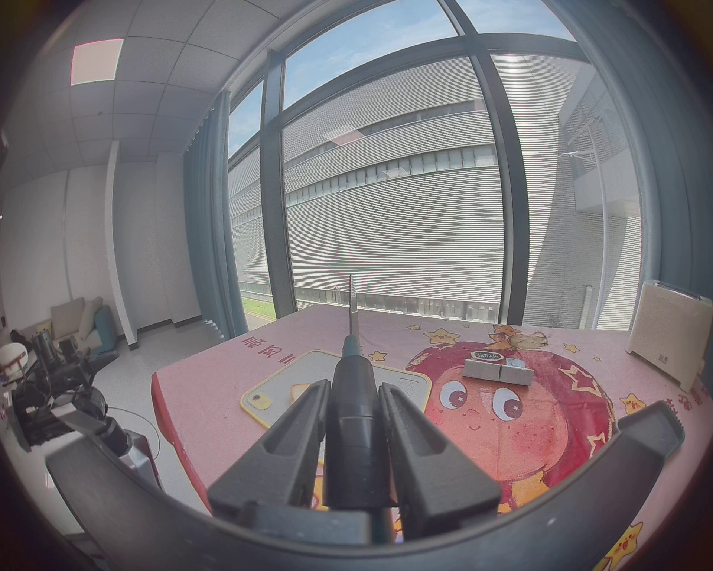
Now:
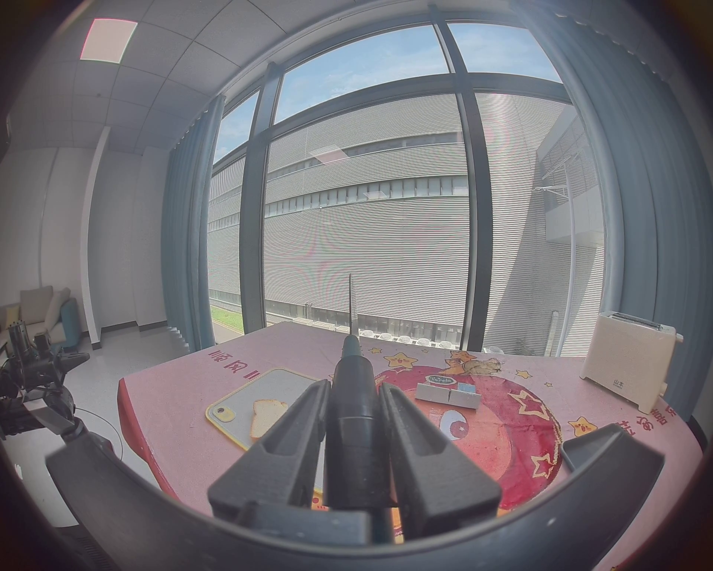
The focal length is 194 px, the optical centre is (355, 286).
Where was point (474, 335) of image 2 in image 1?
[513, 310]
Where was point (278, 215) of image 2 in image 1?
[300, 203]
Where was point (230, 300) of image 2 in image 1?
[261, 291]
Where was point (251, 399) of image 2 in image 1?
[288, 383]
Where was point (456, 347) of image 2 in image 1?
[494, 323]
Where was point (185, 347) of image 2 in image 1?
[221, 337]
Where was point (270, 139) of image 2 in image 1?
[282, 126]
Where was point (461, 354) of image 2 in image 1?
[505, 328]
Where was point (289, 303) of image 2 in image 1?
[318, 289]
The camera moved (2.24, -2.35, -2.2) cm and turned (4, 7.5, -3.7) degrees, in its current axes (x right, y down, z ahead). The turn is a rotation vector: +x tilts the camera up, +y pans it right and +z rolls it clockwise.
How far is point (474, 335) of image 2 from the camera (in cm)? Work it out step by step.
Match in image 1: (513, 310)
Lens distortion: too large to triangulate
Depth: about 70.3 cm
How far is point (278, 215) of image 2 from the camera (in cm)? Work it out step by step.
Match in image 1: (300, 203)
Lens distortion: small
Without the rotation = (300, 203) rotated by (-4, -7.5, 3.7) degrees = (279, 211)
Shift in y = 211 - 215 = -4 px, too small to triangulate
Depth: about 129.3 cm
